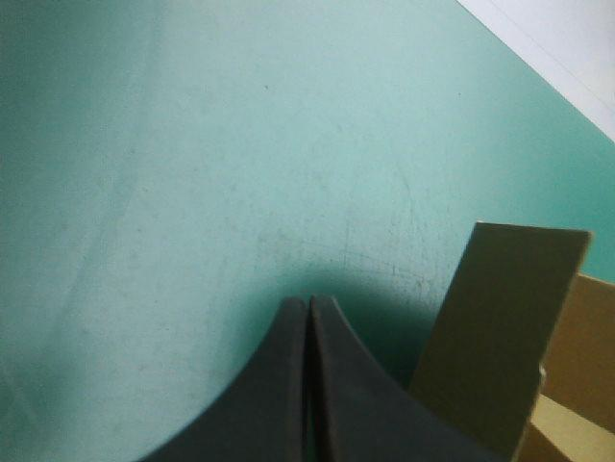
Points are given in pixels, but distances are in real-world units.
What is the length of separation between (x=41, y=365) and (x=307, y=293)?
0.14m

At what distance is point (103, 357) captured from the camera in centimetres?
22.7

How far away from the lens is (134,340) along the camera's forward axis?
0.24 m

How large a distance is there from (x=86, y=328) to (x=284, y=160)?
153 millimetres

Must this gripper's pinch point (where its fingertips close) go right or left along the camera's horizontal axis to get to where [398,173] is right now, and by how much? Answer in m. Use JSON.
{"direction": "right", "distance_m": 0.070}

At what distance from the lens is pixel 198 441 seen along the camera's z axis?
6.3cm

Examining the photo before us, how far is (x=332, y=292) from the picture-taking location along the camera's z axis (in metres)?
0.30

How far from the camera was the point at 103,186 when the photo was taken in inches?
9.87

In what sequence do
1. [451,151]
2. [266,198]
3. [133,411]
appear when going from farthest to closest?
[451,151] > [266,198] > [133,411]

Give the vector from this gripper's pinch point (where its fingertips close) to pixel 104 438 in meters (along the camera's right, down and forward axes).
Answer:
(-0.092, 0.073, 0.097)

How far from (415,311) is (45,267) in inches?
9.32

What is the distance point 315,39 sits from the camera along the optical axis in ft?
1.15

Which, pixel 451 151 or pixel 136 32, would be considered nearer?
pixel 136 32

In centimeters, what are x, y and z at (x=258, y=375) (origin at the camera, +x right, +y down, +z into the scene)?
(-0.8, 2.9, 8.2)

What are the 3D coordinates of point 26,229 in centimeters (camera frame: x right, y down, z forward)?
(-12.9, 1.0, 22.4)

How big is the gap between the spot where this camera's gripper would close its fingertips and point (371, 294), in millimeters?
209

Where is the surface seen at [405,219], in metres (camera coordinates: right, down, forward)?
(0.077, 0.010, 0.357)

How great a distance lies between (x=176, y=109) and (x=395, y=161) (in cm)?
16.7

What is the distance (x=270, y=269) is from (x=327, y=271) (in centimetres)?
4.0

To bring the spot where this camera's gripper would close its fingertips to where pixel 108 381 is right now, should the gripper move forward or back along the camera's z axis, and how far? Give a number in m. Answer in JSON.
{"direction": "forward", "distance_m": 0.105}

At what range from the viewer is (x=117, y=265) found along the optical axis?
0.24 m

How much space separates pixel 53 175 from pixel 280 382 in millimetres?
204

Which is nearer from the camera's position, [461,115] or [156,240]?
[156,240]

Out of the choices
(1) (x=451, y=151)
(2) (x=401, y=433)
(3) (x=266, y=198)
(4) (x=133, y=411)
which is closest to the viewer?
(2) (x=401, y=433)

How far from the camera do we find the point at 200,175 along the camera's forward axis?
28.2 centimetres

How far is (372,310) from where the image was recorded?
1.048 ft

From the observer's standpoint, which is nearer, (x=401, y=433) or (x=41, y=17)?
(x=401, y=433)
